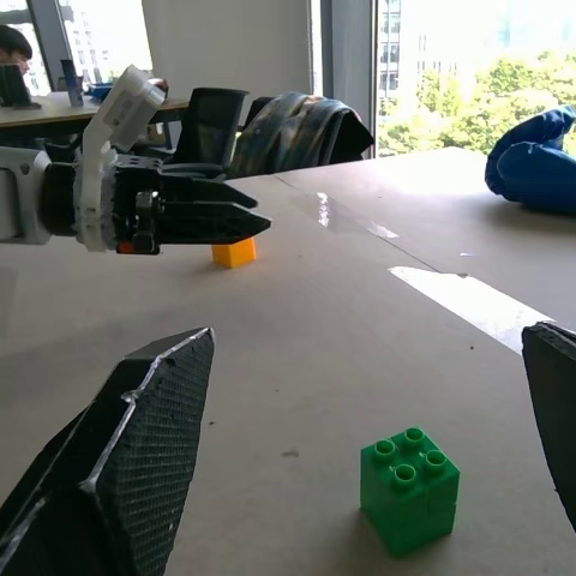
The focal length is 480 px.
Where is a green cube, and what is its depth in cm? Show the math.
Position in the image: (409, 487)
Opposite edges: (385, 439), (435, 540)
Size in pixels = sqrt((435 - 385)^2 + (540 - 439)^2) = 113 px
Actual size: about 4.8 cm
Distance from the camera = focal length * actual size / size in pixels = 480 * 4.8 / 113 = 20.4 cm
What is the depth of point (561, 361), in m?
0.084
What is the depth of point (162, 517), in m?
0.074
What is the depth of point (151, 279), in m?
0.447
